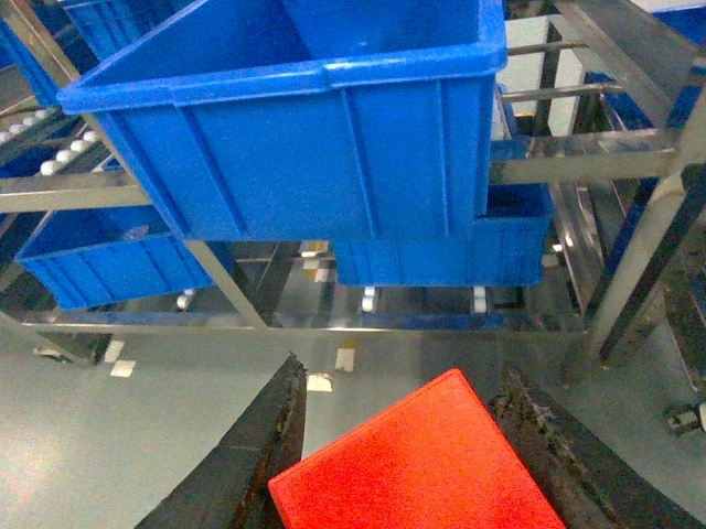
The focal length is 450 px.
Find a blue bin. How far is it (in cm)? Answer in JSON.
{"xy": [298, 122], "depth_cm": 33.9}
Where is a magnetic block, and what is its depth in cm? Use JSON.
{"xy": [419, 463], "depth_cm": 6.7}
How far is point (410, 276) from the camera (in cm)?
90.6
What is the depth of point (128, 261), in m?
0.95
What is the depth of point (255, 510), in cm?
6.9
